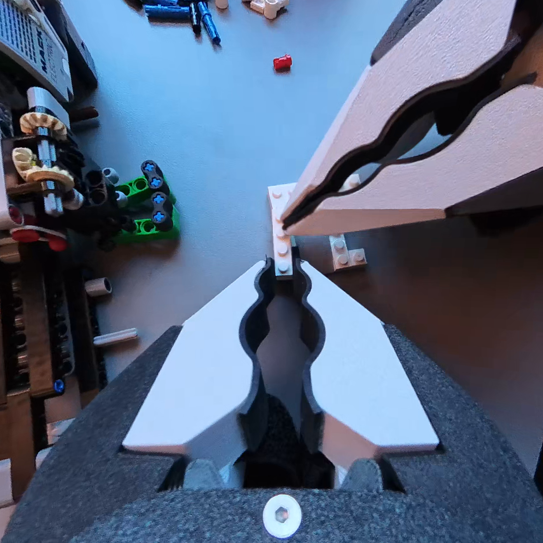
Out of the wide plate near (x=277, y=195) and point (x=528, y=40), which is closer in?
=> point (x=528, y=40)
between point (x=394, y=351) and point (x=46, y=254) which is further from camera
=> point (x=46, y=254)
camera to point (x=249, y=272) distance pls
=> 12.6 centimetres
